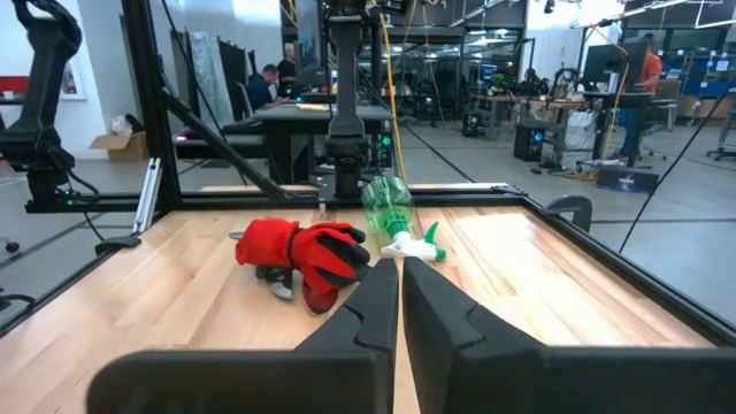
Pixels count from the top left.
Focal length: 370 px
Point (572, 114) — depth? approx. 477 centimetres
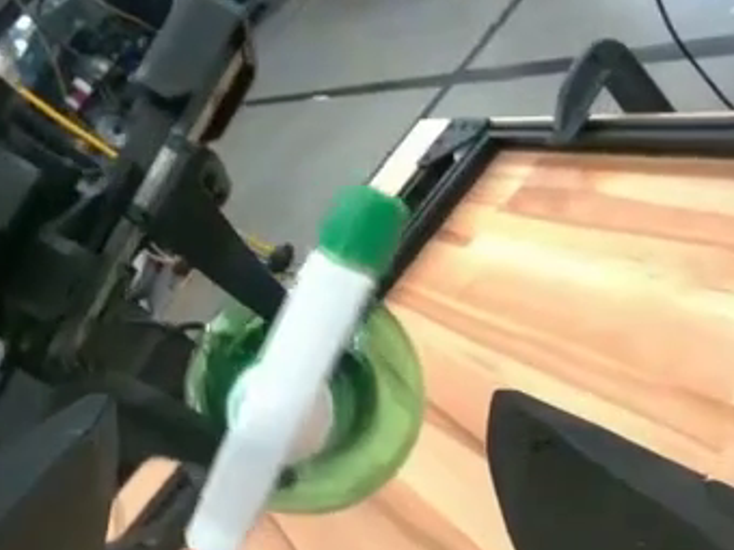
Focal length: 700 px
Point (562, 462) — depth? approx. 9 centimetres
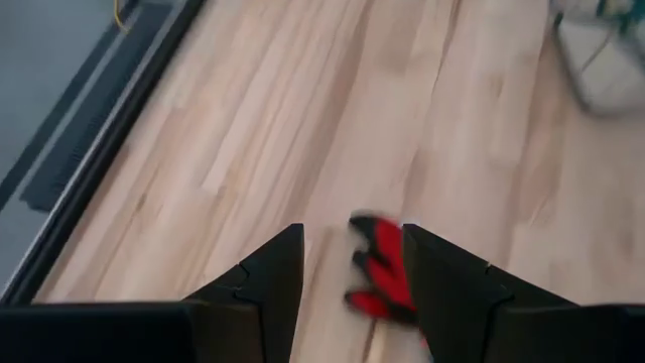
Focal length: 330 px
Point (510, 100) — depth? approx. 46 centimetres
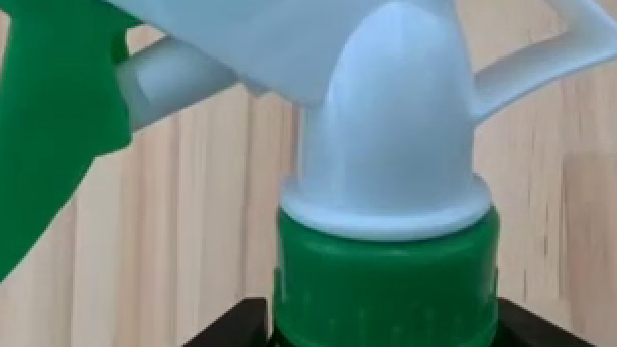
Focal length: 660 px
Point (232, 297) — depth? approx. 33 centimetres
